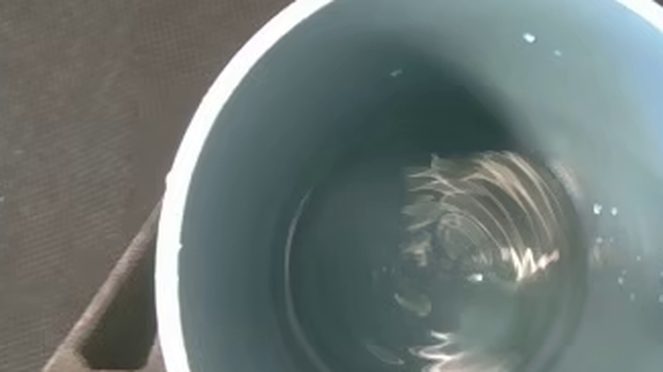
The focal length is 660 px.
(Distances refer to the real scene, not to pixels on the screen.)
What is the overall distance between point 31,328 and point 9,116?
0.062 meters

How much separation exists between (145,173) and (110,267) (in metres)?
0.028

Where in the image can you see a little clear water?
(480,283)

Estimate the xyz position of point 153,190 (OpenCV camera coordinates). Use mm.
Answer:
(-50, 1, 192)

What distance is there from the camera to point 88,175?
0.196 metres

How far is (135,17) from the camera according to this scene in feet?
0.653

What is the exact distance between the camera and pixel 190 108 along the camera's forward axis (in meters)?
0.192

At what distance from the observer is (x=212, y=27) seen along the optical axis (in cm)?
19.4

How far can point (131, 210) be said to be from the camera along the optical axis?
19.2 centimetres

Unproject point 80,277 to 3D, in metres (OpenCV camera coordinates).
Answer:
(-0.070, 0.026, 0.193)

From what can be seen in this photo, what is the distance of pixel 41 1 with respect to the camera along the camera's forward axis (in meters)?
0.206

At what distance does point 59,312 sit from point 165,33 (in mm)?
85

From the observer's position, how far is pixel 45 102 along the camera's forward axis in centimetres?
20.2

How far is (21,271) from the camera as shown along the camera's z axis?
19.7cm
